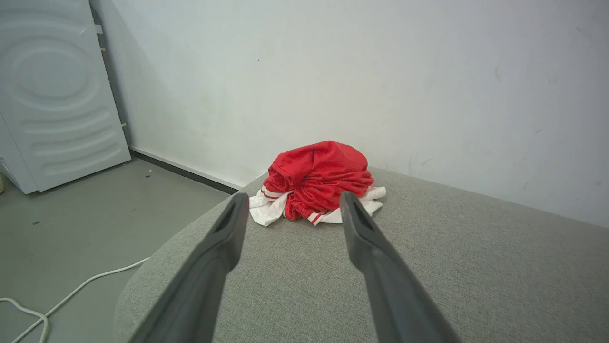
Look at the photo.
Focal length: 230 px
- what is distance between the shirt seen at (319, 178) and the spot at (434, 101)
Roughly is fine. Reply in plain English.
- The distance separating the shirt seen at (319, 178) and the spot at (434, 101) is roughly 415 mm.
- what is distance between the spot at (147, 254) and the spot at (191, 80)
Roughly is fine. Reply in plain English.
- The distance separating the spot at (147, 254) and the spot at (191, 80) is roughly 681 mm.
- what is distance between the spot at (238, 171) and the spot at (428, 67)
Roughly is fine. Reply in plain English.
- The distance separating the spot at (238, 171) and the spot at (428, 67) is roughly 804 mm.
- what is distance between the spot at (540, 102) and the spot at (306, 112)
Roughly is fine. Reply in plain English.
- The distance separating the spot at (540, 102) and the spot at (306, 112) is roughly 570 mm.
